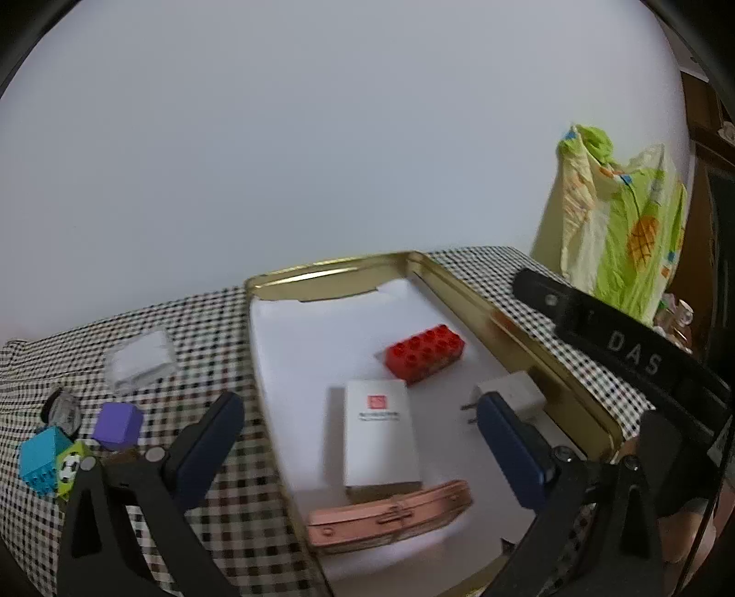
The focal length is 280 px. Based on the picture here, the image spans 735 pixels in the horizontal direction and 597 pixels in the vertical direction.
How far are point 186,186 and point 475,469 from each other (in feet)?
1.224

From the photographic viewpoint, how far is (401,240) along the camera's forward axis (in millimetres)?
396

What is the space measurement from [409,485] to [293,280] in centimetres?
20.8

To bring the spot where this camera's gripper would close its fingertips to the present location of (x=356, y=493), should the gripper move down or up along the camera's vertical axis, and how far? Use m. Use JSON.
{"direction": "down", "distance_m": 0.059}

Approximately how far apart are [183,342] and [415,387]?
22.3cm

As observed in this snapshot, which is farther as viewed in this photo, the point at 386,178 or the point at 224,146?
the point at 386,178

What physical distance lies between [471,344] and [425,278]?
0.331 ft

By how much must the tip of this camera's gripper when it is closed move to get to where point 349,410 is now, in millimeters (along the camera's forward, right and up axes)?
(26, -6, -24)

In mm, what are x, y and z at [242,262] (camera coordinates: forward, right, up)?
(326, -147, 58)

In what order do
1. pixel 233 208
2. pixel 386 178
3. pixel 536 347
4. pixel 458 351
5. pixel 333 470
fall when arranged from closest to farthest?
pixel 333 470 → pixel 536 347 → pixel 458 351 → pixel 233 208 → pixel 386 178

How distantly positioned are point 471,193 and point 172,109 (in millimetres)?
428

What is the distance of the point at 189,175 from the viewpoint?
243mm

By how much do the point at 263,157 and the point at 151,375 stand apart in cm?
24.9

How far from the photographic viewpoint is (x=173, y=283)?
0.301 metres

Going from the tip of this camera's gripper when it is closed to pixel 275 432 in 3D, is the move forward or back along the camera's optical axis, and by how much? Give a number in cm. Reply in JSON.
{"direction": "forward", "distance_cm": 3.7}

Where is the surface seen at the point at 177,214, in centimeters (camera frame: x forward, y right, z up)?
(26.1, -21.1, 10.9)

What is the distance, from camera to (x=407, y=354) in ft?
0.692

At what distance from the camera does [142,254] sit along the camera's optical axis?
0.264 m

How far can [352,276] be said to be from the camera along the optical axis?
296 mm

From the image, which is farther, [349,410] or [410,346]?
[410,346]

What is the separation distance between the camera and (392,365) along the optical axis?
21.5cm

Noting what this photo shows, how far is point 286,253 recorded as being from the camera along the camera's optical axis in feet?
1.123

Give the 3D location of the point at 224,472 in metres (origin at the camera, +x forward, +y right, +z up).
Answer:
(0.143, -0.087, -0.105)

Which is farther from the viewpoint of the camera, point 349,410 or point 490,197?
point 490,197

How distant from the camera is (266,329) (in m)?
0.249

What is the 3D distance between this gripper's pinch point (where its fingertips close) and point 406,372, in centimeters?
8.2

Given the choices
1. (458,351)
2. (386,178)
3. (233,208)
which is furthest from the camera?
(386,178)
